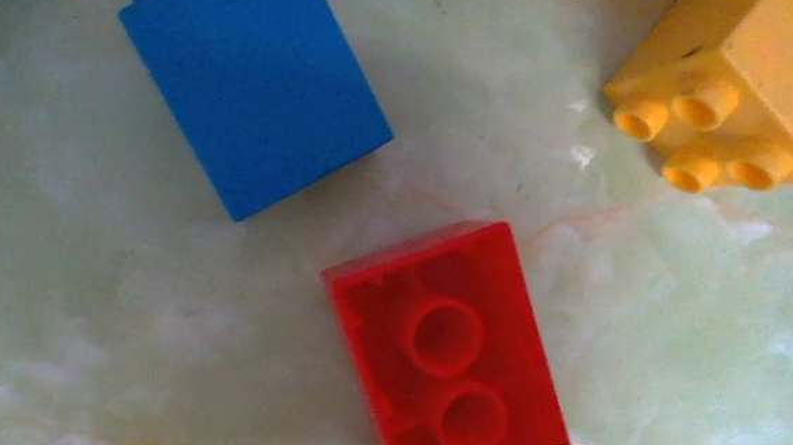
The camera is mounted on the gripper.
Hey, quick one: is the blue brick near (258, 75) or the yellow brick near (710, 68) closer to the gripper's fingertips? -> the blue brick
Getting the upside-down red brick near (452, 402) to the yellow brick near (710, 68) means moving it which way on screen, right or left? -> right
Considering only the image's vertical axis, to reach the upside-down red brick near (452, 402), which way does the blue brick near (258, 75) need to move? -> down
